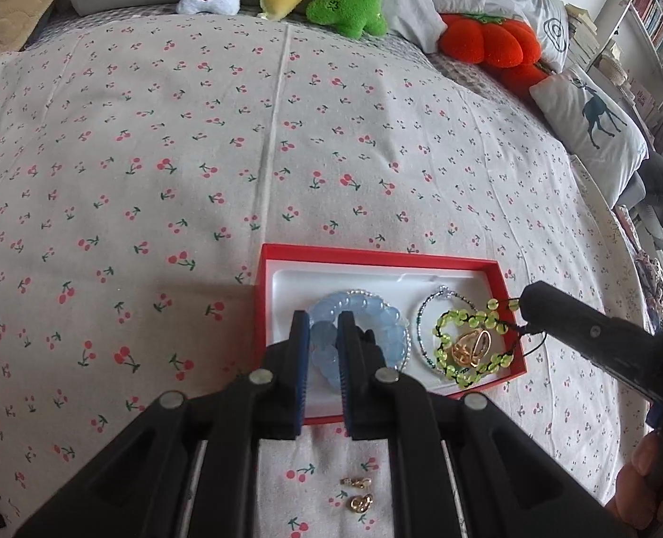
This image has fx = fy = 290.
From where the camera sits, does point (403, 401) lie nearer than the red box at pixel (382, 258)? Yep.
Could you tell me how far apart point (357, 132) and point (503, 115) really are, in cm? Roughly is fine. Roughly 36 centimeters.
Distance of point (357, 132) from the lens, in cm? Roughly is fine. Roughly 28 centimeters.
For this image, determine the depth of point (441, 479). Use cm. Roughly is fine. Roughly 5 centimeters.
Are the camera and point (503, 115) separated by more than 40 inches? Nope.
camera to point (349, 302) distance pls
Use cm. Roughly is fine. Roughly 16 centimeters.
